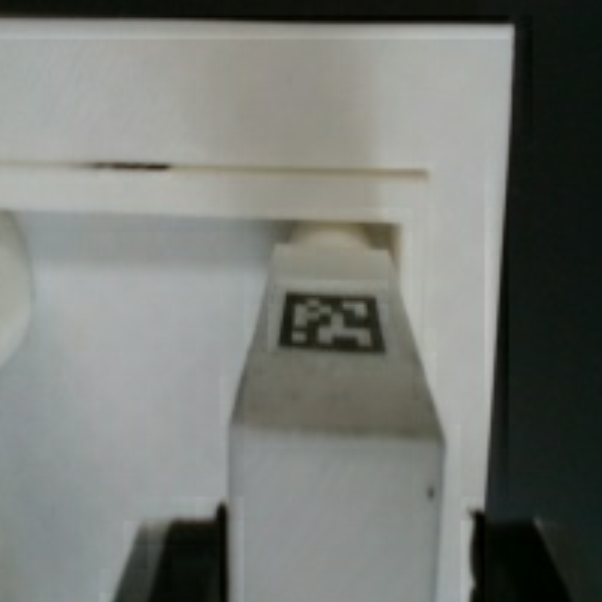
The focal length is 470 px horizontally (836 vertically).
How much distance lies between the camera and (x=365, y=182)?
126 millimetres

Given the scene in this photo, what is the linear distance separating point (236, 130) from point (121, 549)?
0.105m

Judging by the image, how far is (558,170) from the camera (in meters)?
0.150

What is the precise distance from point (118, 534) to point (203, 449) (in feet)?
0.123

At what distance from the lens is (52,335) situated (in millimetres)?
166

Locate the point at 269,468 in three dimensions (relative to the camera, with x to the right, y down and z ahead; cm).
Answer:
(-0.4, 1.2, 6.2)

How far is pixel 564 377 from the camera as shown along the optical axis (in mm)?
161

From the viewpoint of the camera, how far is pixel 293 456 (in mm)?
61

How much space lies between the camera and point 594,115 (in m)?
0.146

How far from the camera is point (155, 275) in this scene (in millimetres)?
161

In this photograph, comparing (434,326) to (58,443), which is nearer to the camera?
(434,326)

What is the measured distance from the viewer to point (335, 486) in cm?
6.2

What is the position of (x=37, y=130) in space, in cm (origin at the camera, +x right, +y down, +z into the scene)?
(-7.0, -2.6, 13.0)

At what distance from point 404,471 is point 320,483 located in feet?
0.036

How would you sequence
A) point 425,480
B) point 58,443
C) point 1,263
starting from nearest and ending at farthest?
point 425,480
point 1,263
point 58,443

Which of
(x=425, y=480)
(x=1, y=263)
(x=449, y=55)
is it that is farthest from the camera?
(x=1, y=263)

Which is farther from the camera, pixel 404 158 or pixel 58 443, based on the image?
pixel 58 443

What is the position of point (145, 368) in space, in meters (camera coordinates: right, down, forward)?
(-0.053, 0.013, 0.167)

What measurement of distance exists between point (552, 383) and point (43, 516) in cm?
18.4

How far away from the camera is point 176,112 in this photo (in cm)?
12.6

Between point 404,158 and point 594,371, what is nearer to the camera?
point 404,158

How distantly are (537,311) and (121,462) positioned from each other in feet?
0.484

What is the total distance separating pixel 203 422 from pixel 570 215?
130mm
